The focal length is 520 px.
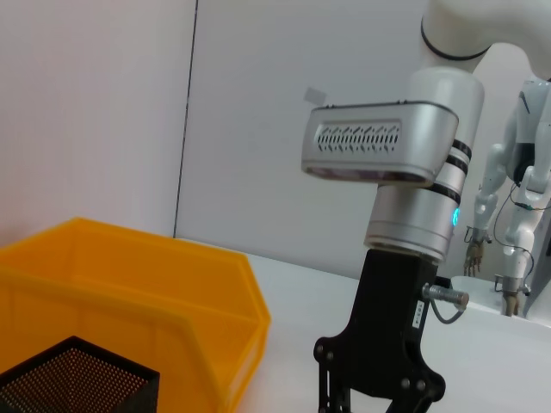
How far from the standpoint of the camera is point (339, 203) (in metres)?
0.786

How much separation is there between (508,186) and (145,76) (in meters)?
2.050

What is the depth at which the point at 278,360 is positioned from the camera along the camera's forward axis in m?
0.551

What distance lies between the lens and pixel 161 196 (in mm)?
804

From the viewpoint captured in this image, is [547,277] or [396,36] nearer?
[396,36]

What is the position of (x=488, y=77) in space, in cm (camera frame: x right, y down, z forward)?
(102.7, -61.4, 247.7)

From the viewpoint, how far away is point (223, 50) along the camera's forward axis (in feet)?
2.569

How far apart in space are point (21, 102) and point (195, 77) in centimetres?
34.9

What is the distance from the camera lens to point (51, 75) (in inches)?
20.53

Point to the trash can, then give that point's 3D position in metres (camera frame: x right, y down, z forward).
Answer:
(129,283), at (-0.138, 0.074, 0.522)

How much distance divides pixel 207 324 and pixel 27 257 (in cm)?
17.3

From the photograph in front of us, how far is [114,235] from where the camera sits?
515 mm

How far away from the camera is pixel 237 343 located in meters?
0.501

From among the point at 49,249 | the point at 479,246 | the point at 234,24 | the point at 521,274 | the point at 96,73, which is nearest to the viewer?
the point at 49,249

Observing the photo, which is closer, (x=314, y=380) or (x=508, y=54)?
(x=314, y=380)

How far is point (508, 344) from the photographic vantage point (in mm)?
662

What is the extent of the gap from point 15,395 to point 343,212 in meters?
0.555

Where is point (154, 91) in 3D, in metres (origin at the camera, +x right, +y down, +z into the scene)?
(-0.156, -0.160, 0.715)
